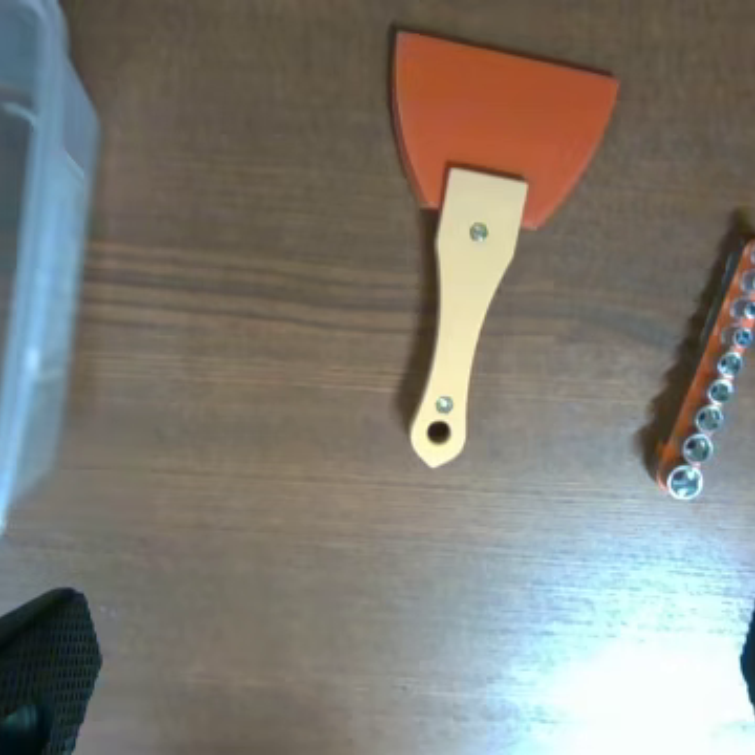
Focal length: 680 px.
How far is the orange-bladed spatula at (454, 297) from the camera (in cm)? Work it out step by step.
Actual size ≈ 17.8 cm
Endpoints: (420, 455), (508, 55)
Apparent size = sqrt((508 - 420)^2 + (455 - 55)^2) = 410 px
Distance = focal length * actual size / apparent size = 680 * 17.8 / 410 = 29.5 cm
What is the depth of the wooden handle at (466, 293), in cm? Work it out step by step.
Actual size ≈ 13.0 cm
Endpoints: (433, 467), (489, 174)
Apparent size = sqrt((489 - 433)^2 + (467 - 174)^2) = 298 px
Distance = focal length * actual size / apparent size = 680 * 13.0 / 298 = 29.7 cm
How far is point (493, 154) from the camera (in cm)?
29.4
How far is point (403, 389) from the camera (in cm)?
31.7
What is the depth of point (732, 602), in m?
0.337
